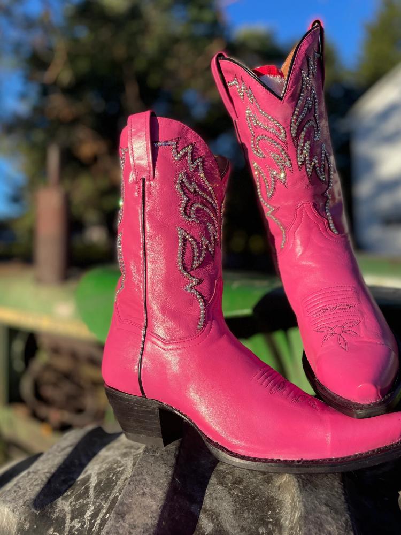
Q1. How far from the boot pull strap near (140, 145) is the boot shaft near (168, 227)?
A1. About 8.4 cm apart.

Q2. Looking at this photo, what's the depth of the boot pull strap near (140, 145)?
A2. 61.0 cm or so.

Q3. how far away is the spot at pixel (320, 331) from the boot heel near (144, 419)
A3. Best guess: 19.6 cm.

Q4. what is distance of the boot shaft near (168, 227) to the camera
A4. The boot shaft near (168, 227) sits about 61.7 cm away.

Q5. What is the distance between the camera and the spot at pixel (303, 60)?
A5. Approximately 65.4 cm.

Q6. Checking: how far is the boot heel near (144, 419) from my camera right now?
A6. I'd estimate 62.7 cm.

